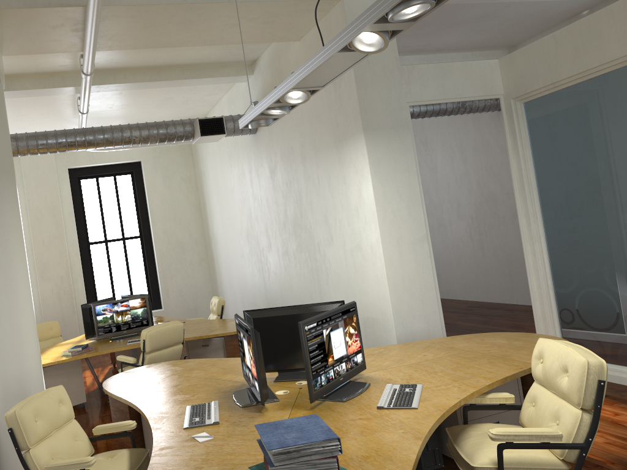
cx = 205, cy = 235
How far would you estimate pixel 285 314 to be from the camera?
421 centimetres

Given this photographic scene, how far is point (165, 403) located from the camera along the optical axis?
13.2ft

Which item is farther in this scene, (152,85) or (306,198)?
(152,85)

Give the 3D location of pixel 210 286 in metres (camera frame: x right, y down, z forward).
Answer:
(0.12, 1.15, 12.12)

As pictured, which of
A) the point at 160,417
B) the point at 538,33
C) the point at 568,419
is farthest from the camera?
the point at 538,33

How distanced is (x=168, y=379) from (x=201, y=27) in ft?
11.8

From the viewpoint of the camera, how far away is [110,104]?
904cm

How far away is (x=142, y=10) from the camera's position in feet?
16.8

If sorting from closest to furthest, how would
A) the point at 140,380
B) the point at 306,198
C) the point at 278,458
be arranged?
1. the point at 278,458
2. the point at 140,380
3. the point at 306,198

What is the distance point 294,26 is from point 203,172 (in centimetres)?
567

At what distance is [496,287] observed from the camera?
10.3m

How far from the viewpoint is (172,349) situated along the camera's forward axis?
6.56 metres

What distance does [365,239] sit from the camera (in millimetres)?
5715

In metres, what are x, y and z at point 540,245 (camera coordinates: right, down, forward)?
(3.57, 0.11, 5.78)

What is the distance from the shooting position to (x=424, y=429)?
2.81 meters

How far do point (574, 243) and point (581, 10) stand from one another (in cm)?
445

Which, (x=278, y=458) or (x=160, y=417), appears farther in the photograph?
(x=160, y=417)

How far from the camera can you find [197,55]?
7.36 m

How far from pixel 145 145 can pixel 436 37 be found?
553 centimetres

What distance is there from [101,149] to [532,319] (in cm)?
801

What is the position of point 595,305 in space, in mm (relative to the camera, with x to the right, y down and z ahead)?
(3826, 687, 5321)

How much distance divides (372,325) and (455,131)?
260 inches

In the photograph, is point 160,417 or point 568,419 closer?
point 568,419
